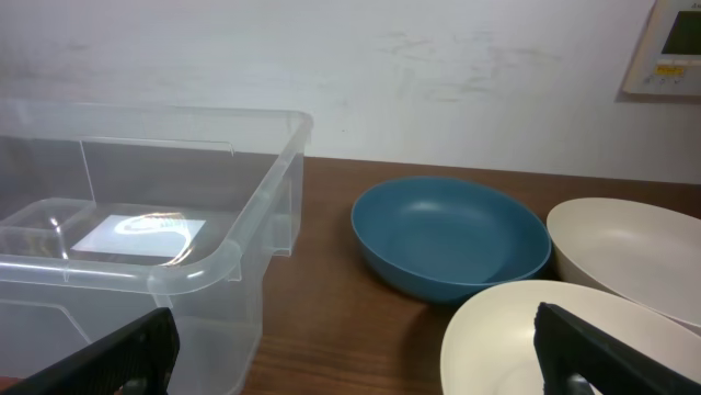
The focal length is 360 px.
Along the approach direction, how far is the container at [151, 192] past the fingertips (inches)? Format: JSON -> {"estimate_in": 13.5}
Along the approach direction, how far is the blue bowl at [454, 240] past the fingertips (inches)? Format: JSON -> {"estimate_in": 11.3}
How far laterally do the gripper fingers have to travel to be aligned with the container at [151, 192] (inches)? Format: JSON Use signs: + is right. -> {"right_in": -10.0}
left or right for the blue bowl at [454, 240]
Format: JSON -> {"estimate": "right"}
